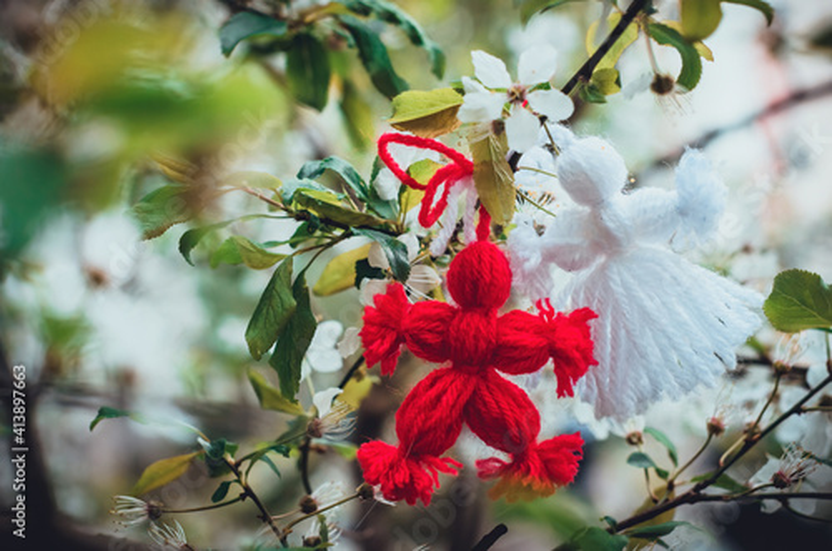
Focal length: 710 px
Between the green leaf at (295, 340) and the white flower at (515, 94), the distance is 0.10 meters.
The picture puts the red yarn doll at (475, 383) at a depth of 0.20 meters.
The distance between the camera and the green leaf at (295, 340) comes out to 0.23 meters.
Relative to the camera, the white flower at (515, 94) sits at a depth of 0.20 meters.
